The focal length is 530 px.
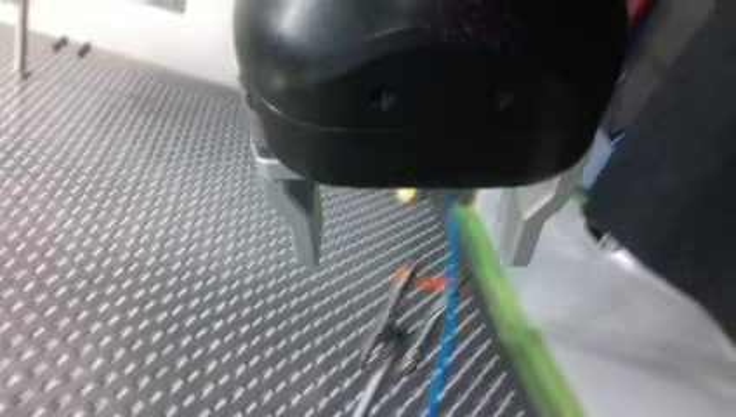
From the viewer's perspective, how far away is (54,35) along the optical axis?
29.46 inches

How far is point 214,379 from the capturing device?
0.360 m

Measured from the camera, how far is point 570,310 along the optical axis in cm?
61.6

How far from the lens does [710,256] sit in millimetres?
764

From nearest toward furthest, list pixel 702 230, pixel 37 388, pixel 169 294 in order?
1. pixel 37 388
2. pixel 169 294
3. pixel 702 230

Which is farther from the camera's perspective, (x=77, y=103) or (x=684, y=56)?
(x=684, y=56)

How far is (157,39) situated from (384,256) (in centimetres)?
58.5

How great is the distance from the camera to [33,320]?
34.9cm

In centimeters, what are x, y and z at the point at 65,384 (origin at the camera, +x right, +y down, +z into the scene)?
(-18.6, 9.6, 31.9)

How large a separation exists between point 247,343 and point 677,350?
52.4cm

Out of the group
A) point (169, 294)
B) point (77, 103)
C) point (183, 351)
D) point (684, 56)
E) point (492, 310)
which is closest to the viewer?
point (183, 351)

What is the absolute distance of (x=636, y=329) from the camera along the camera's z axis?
2.112ft

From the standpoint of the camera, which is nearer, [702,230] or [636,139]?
[702,230]

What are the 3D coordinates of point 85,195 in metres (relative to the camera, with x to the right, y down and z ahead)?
(-0.259, -0.027, 0.476)

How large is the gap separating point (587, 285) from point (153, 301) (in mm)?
542

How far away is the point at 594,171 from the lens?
1.077 metres

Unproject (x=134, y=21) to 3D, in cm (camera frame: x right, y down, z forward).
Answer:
(-41.2, -35.0, 91.2)

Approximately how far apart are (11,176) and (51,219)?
0.070 m

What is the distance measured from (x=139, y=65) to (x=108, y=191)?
35.3 cm

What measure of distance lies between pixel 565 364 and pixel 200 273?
35.2 centimetres

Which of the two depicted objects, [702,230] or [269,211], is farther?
[702,230]

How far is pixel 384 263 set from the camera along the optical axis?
55.3 cm

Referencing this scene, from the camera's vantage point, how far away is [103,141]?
0.560 meters
